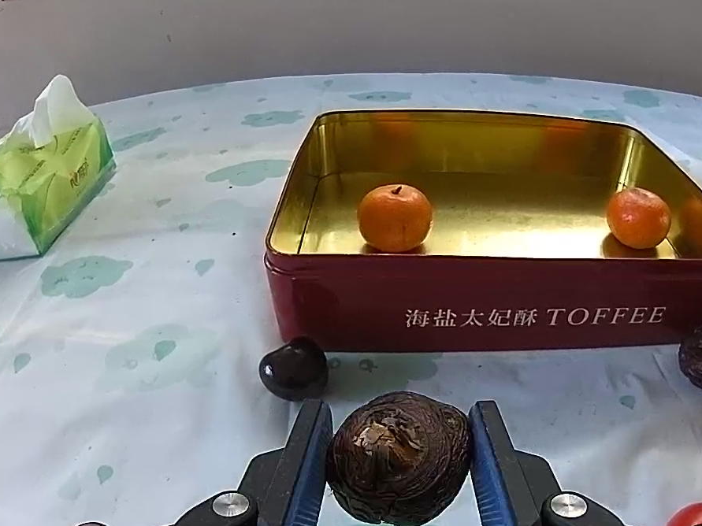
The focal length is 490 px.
- For the green tissue pack to be deleted by the crop, which half of the frame should be trimmed off, right or left?
Options: right | left
- left
- After exchanging the two side halves of this picture, would the left half contain the green tissue pack?
Options: yes | no
- no
- Would the dark wrinkled fruit seen at (396,462) need a longer hook than the orange seen at (392,217) to pull it in to the camera?
Options: no | yes
- no
- A robot ignoring depth compares the image sizes of the green tissue pack and the dark wrinkled fruit seen at (396,462). Would it underestimate or overestimate the true size of the green tissue pack relative to the dark wrinkled fruit seen at (396,462)?
Options: overestimate | underestimate
- underestimate
- Compared with the smooth dark fruit seen at (296,370), does the orange seen at (392,217) have more room between it and the photo's top edge?
Options: no | yes
- no
